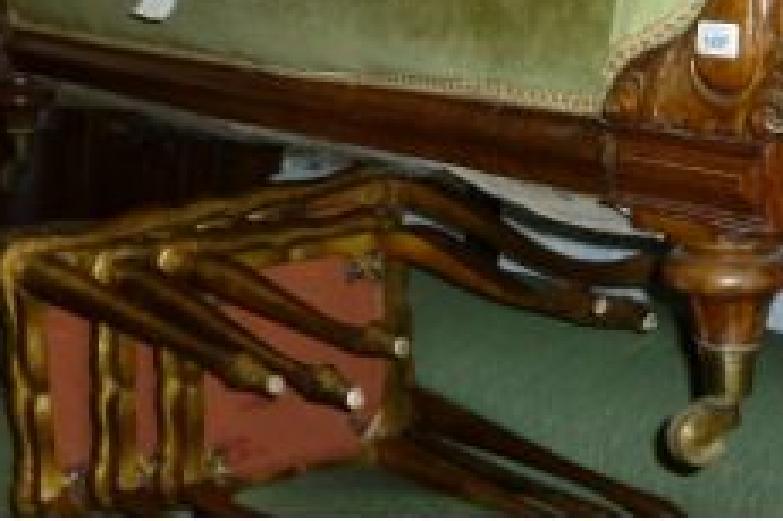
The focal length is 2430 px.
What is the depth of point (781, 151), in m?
1.89
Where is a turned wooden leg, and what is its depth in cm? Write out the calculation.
Pixel: (723, 332)
Endpoints: (699, 464), (740, 240)
Span in the image = √((740 − 699)² + (464 − 240)²) = 228 px
Physical span ≈ 18.3 cm
Distance = focal length × physical span ÷ span in the image = 2430 × 18.3 ÷ 228 = 195.0 cm
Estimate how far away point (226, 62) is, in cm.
249.3
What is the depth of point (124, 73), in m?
2.70
